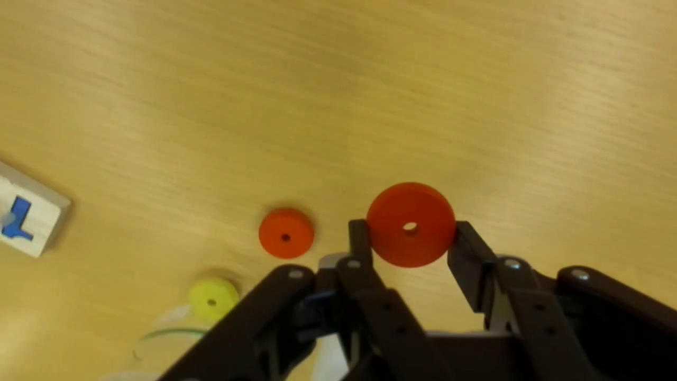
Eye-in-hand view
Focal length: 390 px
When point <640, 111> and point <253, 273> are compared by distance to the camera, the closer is point <640, 111>.
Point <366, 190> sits 25.4 cm from the camera.
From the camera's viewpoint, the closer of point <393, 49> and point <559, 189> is point <393, 49>.
